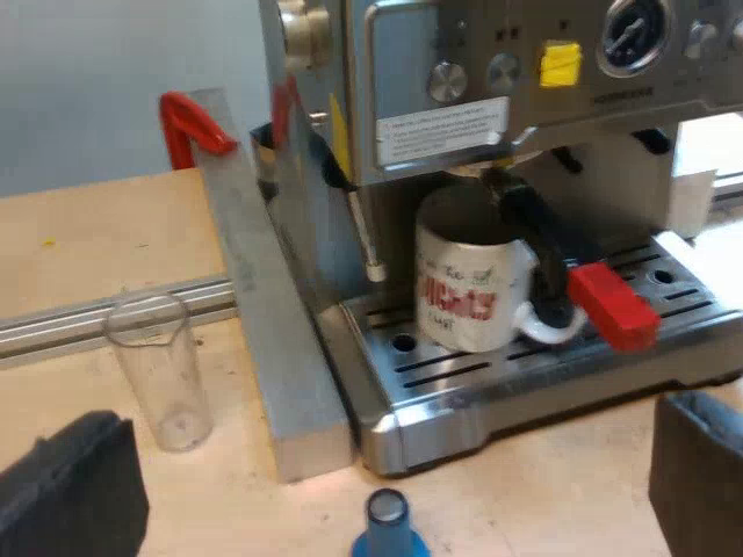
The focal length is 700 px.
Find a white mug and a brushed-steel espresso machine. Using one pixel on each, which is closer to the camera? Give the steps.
White mug: at (473, 306), depth ≈ 47.2 cm
Brushed-steel espresso machine: at (396, 92), depth ≈ 33.1 cm
Comparison: 33.1 < 47.2
Closer: brushed-steel espresso machine
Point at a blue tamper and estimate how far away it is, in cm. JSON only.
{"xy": [388, 536], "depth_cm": 39.1}
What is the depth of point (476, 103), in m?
0.350
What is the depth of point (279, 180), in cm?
58.4
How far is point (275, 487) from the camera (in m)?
0.479
